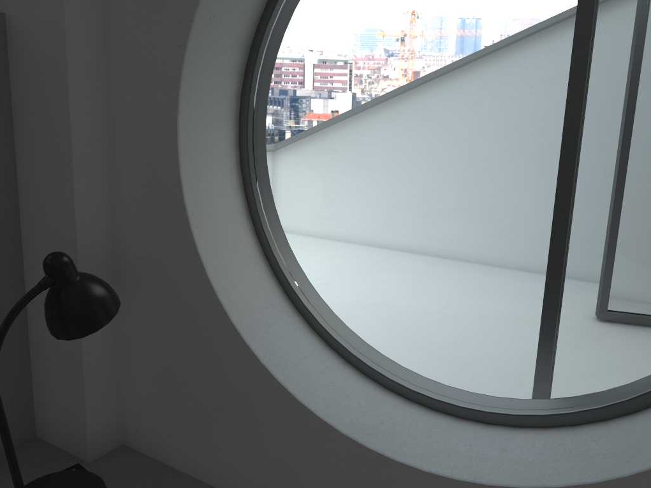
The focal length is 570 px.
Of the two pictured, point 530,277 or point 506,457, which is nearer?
point 506,457

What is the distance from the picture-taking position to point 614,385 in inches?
1272

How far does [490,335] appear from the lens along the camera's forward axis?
63.2ft

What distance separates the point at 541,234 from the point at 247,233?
20.1m

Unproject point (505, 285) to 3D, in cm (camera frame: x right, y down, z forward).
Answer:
(643, 146, 2020)

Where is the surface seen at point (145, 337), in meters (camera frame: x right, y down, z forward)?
(-0.56, 0.29, 1.75)

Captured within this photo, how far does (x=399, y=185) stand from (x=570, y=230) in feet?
54.9

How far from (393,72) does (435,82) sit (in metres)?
11.5

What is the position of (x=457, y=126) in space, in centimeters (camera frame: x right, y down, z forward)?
(490, -437, 2085)

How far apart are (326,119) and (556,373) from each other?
20129mm

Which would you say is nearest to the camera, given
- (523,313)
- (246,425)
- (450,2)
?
(246,425)

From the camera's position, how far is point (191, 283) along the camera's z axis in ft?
5.29

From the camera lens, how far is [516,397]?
59.3 feet

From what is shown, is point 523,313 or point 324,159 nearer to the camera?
point 523,313

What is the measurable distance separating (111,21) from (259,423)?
121 centimetres

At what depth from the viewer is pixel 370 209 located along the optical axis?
21.8 m

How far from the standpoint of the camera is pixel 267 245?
1.78 m

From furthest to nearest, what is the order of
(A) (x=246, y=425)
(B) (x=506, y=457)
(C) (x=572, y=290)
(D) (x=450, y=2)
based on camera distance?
(C) (x=572, y=290) > (D) (x=450, y=2) > (A) (x=246, y=425) > (B) (x=506, y=457)

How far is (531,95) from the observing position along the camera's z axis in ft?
65.2

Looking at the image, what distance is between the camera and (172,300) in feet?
5.46

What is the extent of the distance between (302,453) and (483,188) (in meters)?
20.4

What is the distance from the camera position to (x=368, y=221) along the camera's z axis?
71.8 feet

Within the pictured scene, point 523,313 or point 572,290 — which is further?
point 572,290
